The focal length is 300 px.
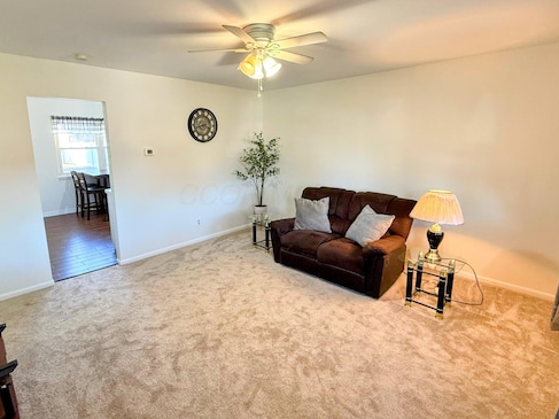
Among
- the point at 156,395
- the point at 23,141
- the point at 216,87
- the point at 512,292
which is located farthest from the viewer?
the point at 216,87

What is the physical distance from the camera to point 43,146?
5.95 meters

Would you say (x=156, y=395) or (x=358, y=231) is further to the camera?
(x=358, y=231)

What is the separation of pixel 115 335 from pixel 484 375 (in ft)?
9.05

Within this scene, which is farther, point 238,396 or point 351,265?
point 351,265

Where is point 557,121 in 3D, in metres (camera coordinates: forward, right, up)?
(2.98, 2.56, 0.84)

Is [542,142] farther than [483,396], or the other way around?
[542,142]

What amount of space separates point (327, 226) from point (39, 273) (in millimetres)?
3425

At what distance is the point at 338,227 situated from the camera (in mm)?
3912

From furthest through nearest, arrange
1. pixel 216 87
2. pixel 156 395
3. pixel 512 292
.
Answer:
pixel 216 87 > pixel 512 292 > pixel 156 395

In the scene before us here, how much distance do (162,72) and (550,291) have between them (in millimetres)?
4885

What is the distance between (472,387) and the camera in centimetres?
210

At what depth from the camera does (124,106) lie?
3494 millimetres

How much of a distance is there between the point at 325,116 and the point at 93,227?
469 centimetres

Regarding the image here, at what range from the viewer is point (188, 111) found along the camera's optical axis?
4155 millimetres

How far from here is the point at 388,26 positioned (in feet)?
7.55

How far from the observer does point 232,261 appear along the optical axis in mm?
3950

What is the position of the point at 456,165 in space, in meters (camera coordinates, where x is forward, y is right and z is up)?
(3.53, 1.97, 0.51)

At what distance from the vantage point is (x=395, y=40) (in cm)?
263

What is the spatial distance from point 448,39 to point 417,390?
9.10 feet

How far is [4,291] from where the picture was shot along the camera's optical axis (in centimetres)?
290

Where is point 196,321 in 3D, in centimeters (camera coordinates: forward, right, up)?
(264, -76, -100)

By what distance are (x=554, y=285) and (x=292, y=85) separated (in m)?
3.95
